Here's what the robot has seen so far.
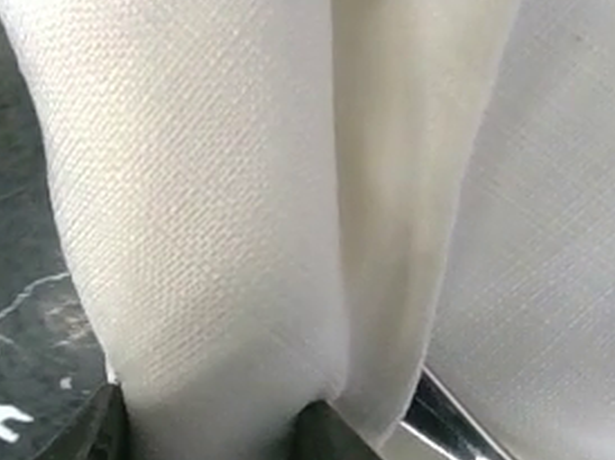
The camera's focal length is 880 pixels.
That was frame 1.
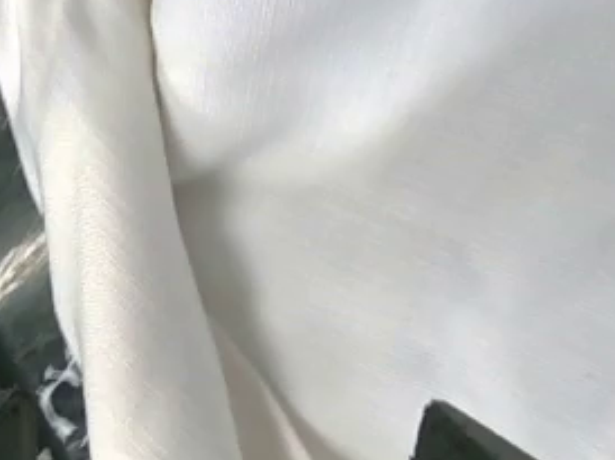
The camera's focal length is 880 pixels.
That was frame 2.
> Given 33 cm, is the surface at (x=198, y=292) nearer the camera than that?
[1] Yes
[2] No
[1] Yes
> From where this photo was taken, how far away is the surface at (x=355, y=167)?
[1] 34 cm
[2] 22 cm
[2] 22 cm
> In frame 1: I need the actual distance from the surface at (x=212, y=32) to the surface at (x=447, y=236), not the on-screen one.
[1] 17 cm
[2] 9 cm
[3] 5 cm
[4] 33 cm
[3] 5 cm
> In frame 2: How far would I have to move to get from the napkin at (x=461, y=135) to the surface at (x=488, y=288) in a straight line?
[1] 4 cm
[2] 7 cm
[1] 4 cm
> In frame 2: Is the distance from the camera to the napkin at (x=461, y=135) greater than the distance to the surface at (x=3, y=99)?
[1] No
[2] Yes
[1] No
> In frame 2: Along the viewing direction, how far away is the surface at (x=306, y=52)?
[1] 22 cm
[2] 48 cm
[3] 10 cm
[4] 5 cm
[1] 22 cm
